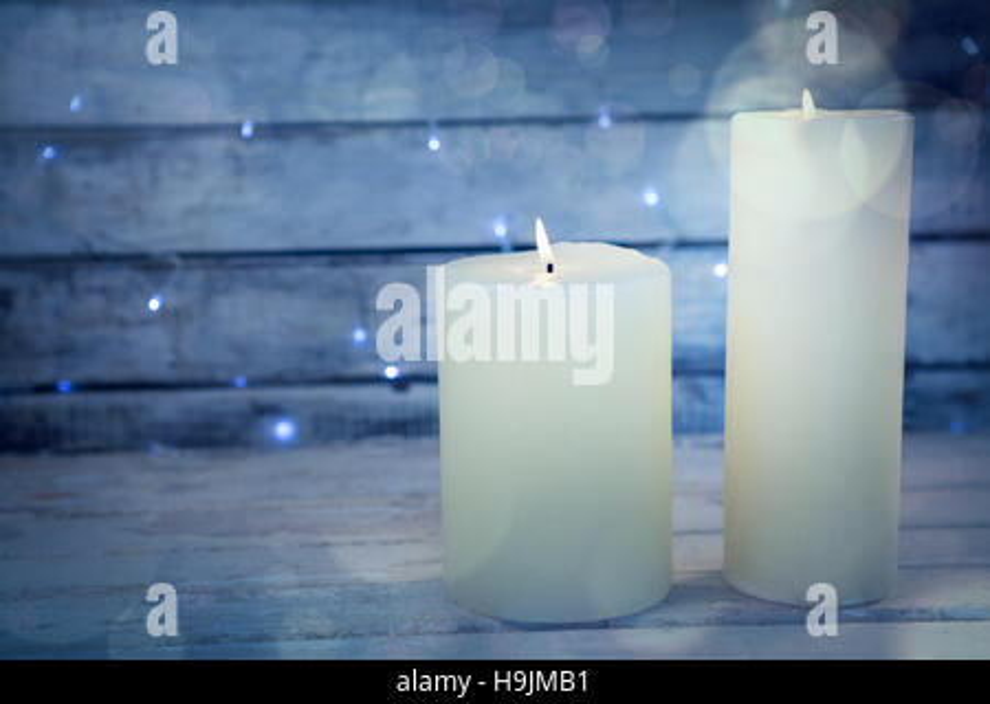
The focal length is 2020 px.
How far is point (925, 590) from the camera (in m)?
0.822
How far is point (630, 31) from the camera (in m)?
1.053
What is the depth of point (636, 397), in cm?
79.3
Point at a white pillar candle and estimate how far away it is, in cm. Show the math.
Pixel: (817, 350)
Endpoints: (804, 601), (808, 95)
Apparent size = √((808 − 804)² + (601 − 95)²) = 506 px
True size ≈ 20.0 cm
Depth = focal length × true size / apparent size = 2020 × 20.0 / 506 = 79.8 cm
